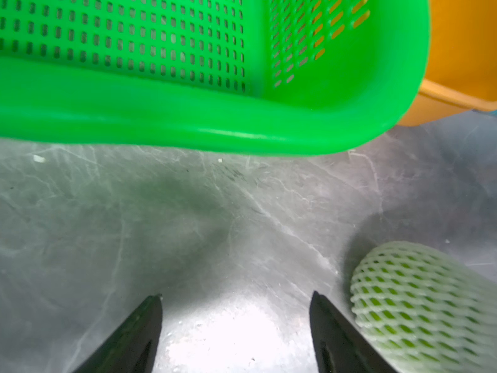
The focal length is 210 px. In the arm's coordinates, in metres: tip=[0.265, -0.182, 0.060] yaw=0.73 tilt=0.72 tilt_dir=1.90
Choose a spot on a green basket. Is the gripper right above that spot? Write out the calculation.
Green basket: at (263, 76)
Where the gripper would land: (217, 281)
Error right in the picture ≈ 0.032 m
Error up in the picture ≈ 0.141 m
Picture right, in the arm's axes = (cos(yaw), sin(yaw)) = (cos(0.73), sin(0.73)) = (0.745, 0.667)
Picture up, in the arm's axes = (-sin(yaw), cos(yaw)) = (-0.667, 0.745)
Move = error right × picture right + error up × picture up = 0.032 × (0.745, 0.667) + 0.141 × (-0.667, 0.745) = (-0.070, 0.126) m
Target = tip + move = (0.265, -0.182) + (-0.070, 0.126) = (0.195, -0.056) m
Length of the move = √((-0.070)² + 0.126²) = 0.144 m
Lined up (within 0.02 m)? 0.144 ≥ 0.02, so no
